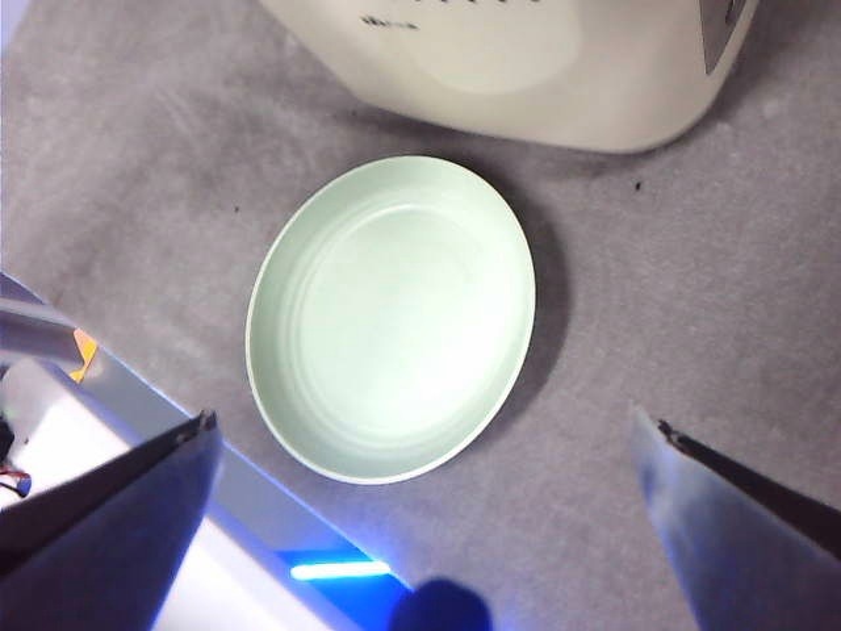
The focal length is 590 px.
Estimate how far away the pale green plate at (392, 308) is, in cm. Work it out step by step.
True size: about 19.7 cm
Edge pixels: (315, 470), (465, 170)
Apparent size = sqrt((465 - 315)^2 + (470 - 170)^2) = 335 px
Distance = focal length * true size / apparent size = 590 * 19.7 / 335 = 34.7 cm
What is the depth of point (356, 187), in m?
0.394
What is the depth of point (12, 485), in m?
0.485
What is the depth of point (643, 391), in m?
0.298
